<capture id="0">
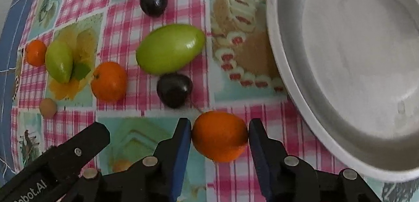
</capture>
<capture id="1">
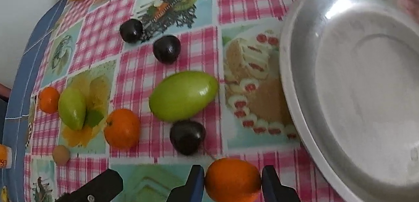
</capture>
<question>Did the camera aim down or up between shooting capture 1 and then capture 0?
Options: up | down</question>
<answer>down</answer>
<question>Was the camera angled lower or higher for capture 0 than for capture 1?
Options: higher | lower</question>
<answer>lower</answer>
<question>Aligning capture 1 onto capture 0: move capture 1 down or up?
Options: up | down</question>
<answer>up</answer>
